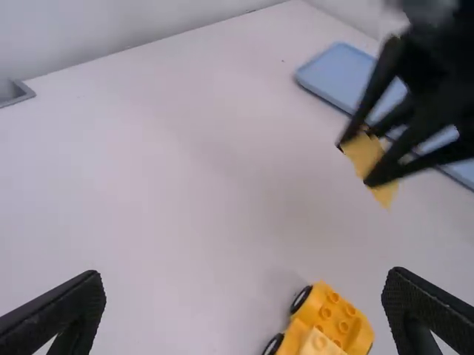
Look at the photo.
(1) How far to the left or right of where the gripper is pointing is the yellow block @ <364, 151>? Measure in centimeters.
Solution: Right: 8.2 centimeters
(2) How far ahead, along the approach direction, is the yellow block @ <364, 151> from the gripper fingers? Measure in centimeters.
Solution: 11.5 centimeters
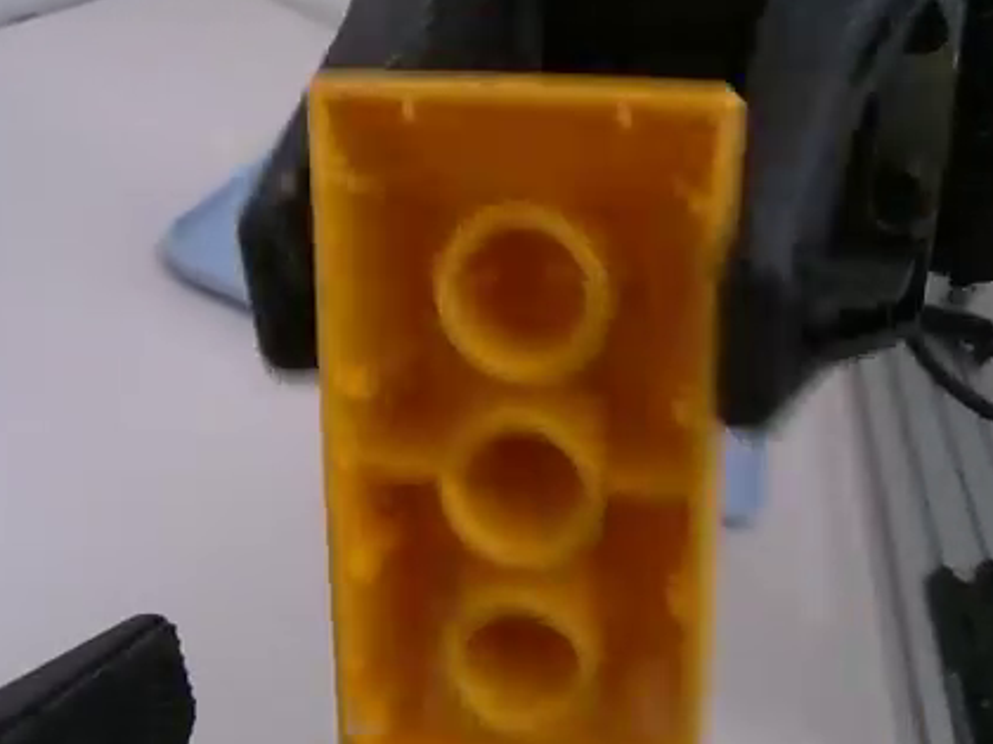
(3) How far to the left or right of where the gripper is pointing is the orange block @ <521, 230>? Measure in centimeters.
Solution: Left: 0.9 centimeters
